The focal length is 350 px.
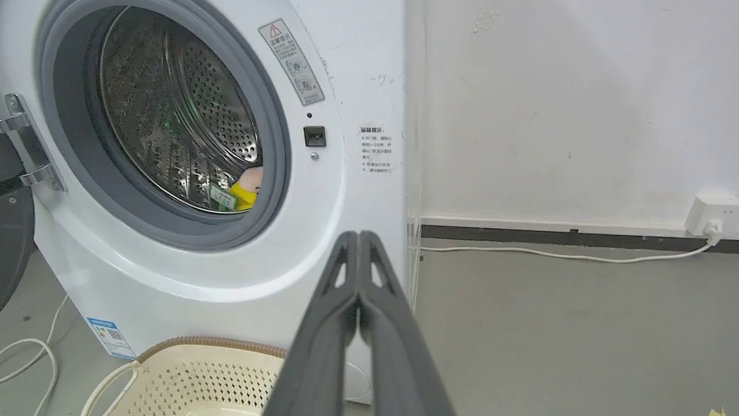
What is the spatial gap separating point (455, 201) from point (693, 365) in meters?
0.56

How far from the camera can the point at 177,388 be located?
0.56m

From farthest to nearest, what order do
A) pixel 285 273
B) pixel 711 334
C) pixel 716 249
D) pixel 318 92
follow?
pixel 716 249 → pixel 711 334 → pixel 285 273 → pixel 318 92

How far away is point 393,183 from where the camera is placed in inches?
13.85

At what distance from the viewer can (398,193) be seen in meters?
0.36

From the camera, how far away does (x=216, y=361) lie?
21.69 inches

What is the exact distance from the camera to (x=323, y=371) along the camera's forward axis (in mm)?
63

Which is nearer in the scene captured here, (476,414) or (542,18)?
(476,414)

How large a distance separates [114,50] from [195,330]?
436mm

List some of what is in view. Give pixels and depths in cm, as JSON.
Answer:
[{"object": "doll", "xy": [244, 187], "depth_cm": 56.6}, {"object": "basket", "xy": [183, 401], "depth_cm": 57.0}]

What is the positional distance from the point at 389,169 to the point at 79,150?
43.0 centimetres

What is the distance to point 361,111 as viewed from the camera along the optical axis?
12.73 inches

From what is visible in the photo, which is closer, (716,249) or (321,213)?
(321,213)

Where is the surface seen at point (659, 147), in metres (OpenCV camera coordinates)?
(0.639, -0.133, 0.786)

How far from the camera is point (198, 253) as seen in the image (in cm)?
48.7

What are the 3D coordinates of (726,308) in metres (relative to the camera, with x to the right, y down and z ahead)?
(0.748, 0.211, 0.723)

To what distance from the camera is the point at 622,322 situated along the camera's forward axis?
713 mm

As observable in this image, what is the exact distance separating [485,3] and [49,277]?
1358 millimetres
